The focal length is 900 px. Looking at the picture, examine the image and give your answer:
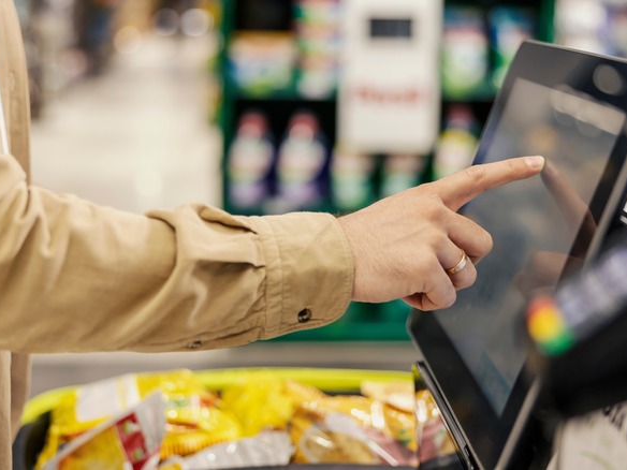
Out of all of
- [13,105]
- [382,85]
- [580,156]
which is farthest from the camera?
[382,85]

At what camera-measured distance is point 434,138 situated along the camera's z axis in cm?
407

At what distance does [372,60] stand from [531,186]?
2875mm

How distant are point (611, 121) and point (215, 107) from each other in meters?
7.57

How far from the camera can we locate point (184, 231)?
919 millimetres

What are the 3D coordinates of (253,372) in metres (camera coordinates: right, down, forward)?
(-0.11, 0.26, 1.69)

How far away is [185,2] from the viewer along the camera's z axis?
26.3 metres

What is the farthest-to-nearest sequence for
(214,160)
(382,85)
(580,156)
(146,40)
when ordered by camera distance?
(146,40), (214,160), (382,85), (580,156)

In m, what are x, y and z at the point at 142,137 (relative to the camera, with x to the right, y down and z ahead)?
(-1.88, -1.07, 9.99)

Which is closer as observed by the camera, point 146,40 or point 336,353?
point 336,353

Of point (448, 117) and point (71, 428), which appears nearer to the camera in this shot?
point (71, 428)

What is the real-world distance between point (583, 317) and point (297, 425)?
3.29ft

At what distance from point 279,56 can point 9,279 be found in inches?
123

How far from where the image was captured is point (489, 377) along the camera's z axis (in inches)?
37.9

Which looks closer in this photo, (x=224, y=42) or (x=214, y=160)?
(x=224, y=42)

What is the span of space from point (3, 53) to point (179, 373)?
0.64 meters

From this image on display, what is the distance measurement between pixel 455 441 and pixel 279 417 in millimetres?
523

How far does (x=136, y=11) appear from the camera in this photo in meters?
25.2

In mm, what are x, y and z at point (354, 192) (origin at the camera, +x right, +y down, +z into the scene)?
(185, -189, 4028)

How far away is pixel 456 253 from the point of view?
951 mm

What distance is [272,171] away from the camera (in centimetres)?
412

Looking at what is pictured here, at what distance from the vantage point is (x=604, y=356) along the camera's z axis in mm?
454

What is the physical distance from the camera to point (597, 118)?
0.86 meters
